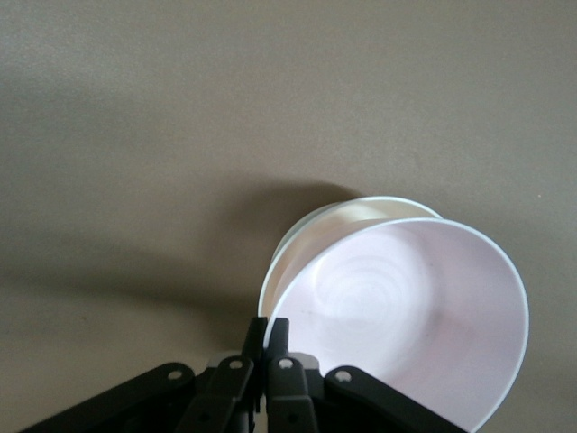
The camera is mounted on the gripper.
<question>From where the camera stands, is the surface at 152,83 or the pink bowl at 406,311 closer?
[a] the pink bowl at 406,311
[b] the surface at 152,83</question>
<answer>b</answer>
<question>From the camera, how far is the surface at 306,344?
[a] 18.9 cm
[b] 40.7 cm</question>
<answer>a</answer>
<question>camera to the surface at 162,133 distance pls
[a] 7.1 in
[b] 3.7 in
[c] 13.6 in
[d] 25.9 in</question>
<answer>a</answer>
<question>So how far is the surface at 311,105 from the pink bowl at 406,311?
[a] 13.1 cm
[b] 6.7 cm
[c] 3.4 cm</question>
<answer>a</answer>
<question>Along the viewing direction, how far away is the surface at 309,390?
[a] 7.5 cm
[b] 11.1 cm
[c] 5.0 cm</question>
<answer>b</answer>
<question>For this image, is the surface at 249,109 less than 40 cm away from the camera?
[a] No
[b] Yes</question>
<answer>b</answer>
